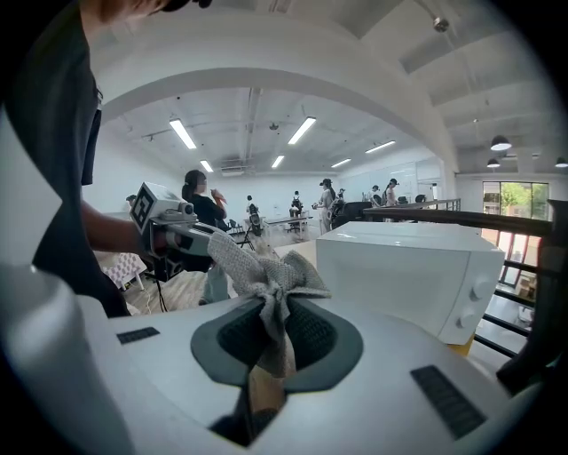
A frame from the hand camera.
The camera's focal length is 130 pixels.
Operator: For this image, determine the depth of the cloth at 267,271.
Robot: Its depth is about 105 mm.
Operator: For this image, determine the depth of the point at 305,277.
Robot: Its depth is about 105 mm.
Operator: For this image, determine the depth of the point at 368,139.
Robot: Its depth is about 3890 mm.
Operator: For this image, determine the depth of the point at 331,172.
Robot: Its depth is about 5780 mm.
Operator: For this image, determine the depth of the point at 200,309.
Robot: Its depth is about 64 mm.
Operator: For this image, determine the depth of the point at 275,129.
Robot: Its depth is about 2630 mm.
